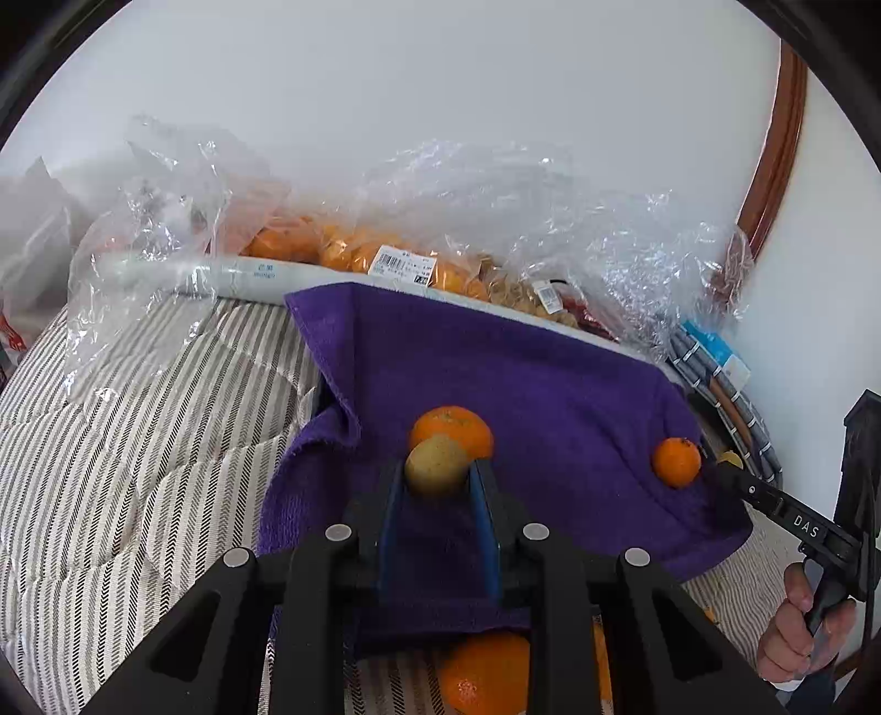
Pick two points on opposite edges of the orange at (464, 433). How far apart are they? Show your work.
True size ≈ 4.0 cm
Endpoints: (415, 423), (494, 440)
Size in pixels = √((494 − 415)² + (440 − 423)²) = 81 px
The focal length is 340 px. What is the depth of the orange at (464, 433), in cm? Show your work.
Depth = focal length × true size ÷ size in pixels = 340 × 4.0 ÷ 81 = 16.8 cm
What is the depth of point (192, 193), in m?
0.148
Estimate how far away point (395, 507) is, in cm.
9.2
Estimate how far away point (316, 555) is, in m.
0.067
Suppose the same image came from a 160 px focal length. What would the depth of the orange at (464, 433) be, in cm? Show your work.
Depth = focal length × true size ÷ size in pixels = 160 × 4.0 ÷ 81 = 7.9 cm
